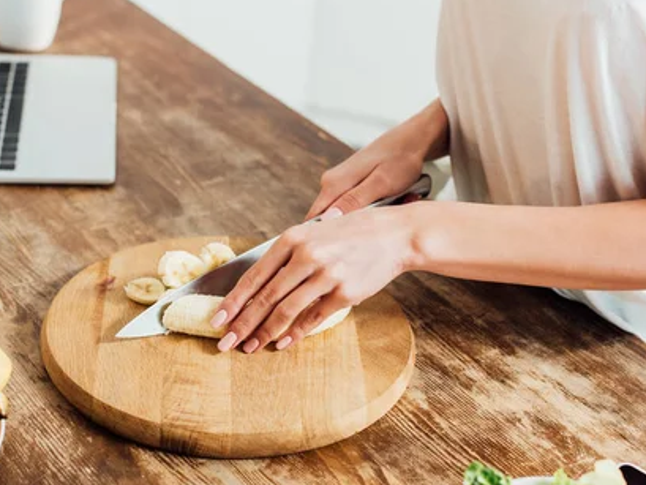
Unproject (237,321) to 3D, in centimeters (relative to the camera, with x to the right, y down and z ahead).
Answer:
(-9, 9, 115)

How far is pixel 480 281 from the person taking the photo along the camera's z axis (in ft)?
4.55

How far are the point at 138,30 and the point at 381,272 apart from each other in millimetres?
1113

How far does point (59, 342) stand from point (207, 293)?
0.60ft

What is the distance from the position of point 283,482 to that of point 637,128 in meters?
0.59

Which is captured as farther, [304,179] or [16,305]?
[304,179]

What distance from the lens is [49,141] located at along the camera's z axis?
162 centimetres

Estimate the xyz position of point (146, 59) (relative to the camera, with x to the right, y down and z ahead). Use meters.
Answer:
(-0.33, -0.34, 1.97)

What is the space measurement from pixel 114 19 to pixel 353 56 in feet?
6.29

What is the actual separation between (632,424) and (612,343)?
6.2 inches

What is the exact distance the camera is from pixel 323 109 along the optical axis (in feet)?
13.6

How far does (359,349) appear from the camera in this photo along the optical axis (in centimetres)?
118

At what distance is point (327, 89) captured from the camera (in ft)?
13.4

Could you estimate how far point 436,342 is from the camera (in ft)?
4.14

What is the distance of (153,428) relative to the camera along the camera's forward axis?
40.9 inches

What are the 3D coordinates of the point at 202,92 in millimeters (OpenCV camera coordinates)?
(-207, -259, 1848)

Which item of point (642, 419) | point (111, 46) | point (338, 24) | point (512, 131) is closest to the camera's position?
point (642, 419)

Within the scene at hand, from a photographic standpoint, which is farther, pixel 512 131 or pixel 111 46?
pixel 111 46

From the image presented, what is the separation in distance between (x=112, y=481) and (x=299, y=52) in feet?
10.5

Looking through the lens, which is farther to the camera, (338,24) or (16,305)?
(338,24)

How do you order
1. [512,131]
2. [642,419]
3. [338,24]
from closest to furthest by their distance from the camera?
[642,419]
[512,131]
[338,24]

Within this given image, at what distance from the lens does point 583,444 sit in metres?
1.11

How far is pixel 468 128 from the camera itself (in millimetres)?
1491
